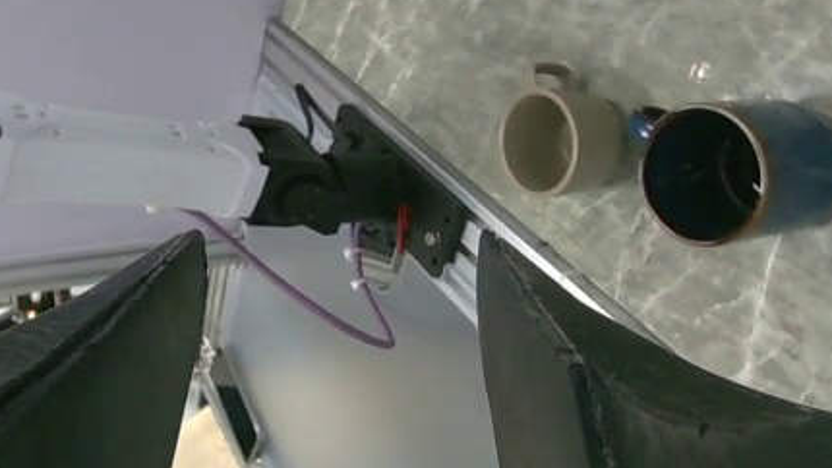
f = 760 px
**If I rotate the picture 90 degrees clockwise, is the gripper below or above the navy mug @ (x=734, y=171)?**
Above.

**If the camera had to face away from the navy mug @ (x=734, y=171), which way would it rotate, left or right?**
Left.

